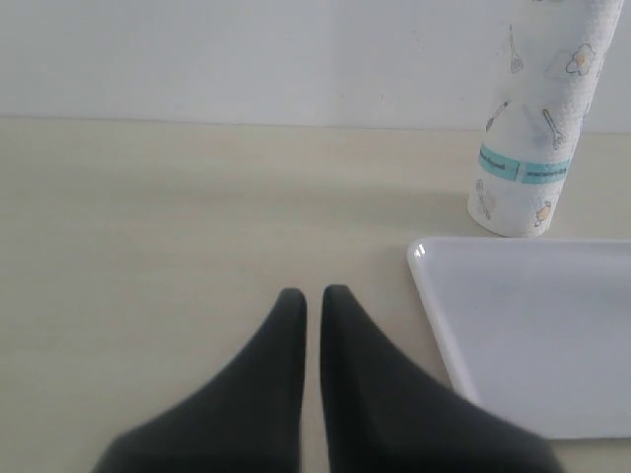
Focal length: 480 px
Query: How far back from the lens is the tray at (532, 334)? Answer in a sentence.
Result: The tray at (532, 334) has a depth from the camera of 36.2 centimetres.
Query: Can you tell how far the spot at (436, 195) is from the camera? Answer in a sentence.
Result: The spot at (436, 195) is at a depth of 53.7 centimetres.
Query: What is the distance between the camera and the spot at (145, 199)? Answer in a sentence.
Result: The estimated depth of the spot at (145, 199) from the camera is 50.7 centimetres.
